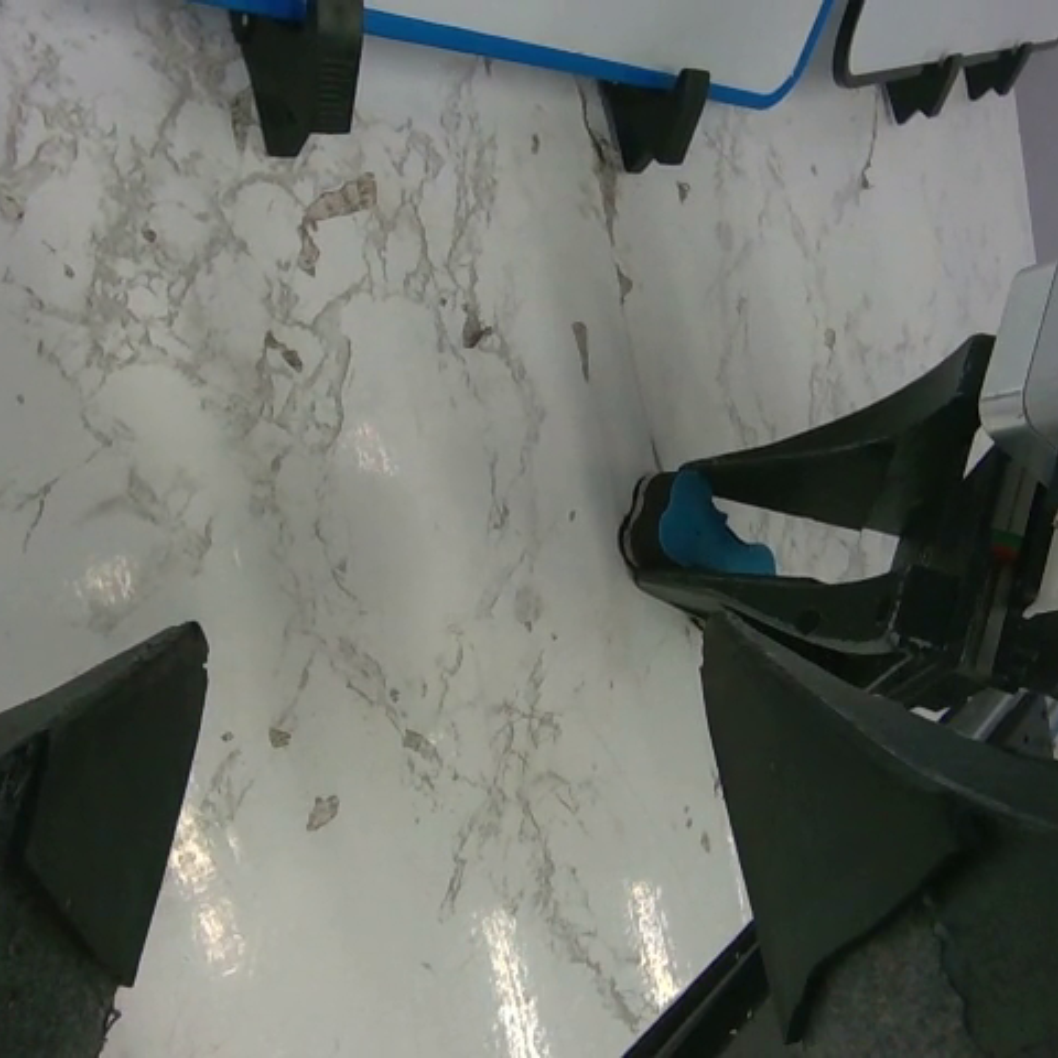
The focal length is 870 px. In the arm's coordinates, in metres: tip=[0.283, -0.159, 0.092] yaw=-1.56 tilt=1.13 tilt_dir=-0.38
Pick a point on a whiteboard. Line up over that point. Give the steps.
Whiteboard: at (752, 45)
Where the gripper would land: (237, 636)
Offset right in the picture ≈ 0.177 m
Offset up in the picture ≈ 0.216 m
Picture right, in the arm's axes = (cos(yaw), sin(yaw)) = (cos(-1.56), sin(-1.56)) = (0.011, -1.000)
Picture up, in the arm's axes = (-sin(yaw), cos(yaw)) = (1.000, 0.011)
Move = offset right × picture right + offset up × picture up = 0.177 × (0.011, -1.000) + 0.216 × (1.000, 0.011) = (0.218, -0.175) m
Goal = tip + move = (0.283, -0.159) + (0.218, -0.175) = (0.501, -0.334) m
Distance to move = √(0.218² + (-0.175)²) = 0.280 m
Lined up to begin with (within 0.02 m)? 0.280 ≥ 0.02, so no
